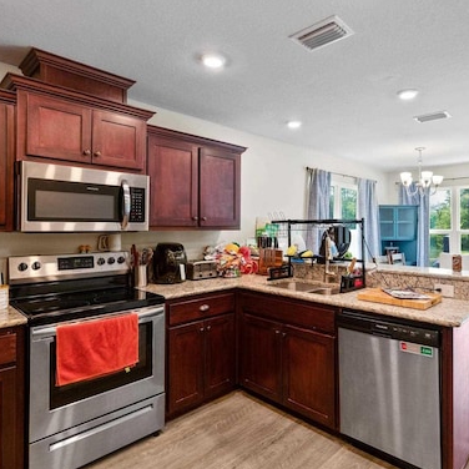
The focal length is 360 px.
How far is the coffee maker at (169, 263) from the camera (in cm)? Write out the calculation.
Opposite edges: (169, 242), (169, 284)
Physical size ≈ 33.5 cm
Apparent size = 284 − 242 = 42 px
Depth = focal length × physical size / apparent size = 360 × 33.5 / 42 = 287.1 cm
